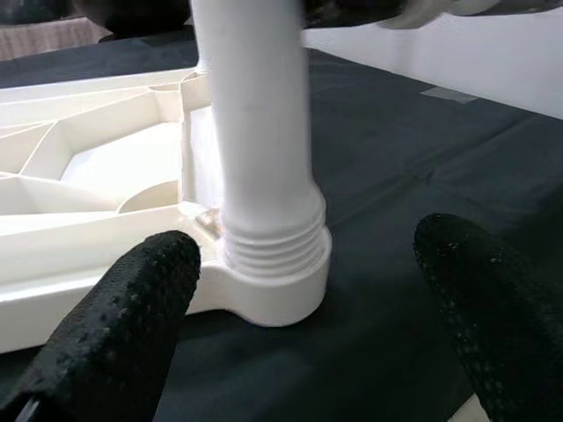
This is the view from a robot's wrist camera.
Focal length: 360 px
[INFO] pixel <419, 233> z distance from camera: 10 cm
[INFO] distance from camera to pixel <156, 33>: 87 cm
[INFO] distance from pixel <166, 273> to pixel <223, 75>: 8 cm
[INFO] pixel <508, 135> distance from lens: 36 cm
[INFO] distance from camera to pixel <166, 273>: 8 cm
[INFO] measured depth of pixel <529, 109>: 42 cm
